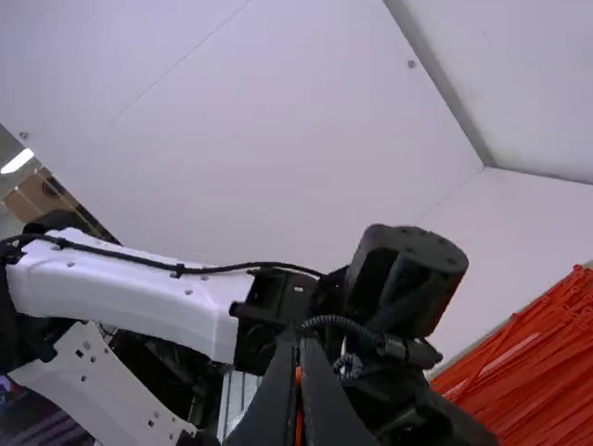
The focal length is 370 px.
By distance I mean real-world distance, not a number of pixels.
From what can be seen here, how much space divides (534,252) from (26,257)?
645 mm

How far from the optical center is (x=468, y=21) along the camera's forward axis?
0.638 metres

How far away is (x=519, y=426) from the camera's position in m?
0.379

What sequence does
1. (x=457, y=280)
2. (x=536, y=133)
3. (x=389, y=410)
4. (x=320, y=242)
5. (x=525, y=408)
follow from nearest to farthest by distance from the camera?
(x=389, y=410) < (x=457, y=280) < (x=525, y=408) < (x=536, y=133) < (x=320, y=242)

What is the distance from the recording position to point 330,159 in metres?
0.820

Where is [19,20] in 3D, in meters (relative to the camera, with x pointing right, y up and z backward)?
(-0.521, 0.380, -0.686)

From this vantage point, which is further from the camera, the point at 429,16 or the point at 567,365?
the point at 429,16

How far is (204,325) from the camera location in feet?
0.864

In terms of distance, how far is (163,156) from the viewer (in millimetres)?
775

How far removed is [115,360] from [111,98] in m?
0.572

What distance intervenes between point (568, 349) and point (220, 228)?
654 millimetres

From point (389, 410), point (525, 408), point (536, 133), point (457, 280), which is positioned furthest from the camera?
point (536, 133)

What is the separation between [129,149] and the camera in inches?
30.01

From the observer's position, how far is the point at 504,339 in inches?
18.45

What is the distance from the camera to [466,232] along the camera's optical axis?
715mm

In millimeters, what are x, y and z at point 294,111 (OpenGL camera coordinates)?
(-4, 238, -785)

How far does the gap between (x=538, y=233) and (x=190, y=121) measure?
2.239ft

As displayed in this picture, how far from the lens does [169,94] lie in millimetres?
745

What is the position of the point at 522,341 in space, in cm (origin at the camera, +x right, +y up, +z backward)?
(28.4, -14.8, -44.9)

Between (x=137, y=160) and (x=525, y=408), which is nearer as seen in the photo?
(x=525, y=408)

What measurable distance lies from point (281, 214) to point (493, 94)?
0.496 m

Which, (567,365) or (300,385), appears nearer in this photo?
(300,385)

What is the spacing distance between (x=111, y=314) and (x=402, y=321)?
215 mm
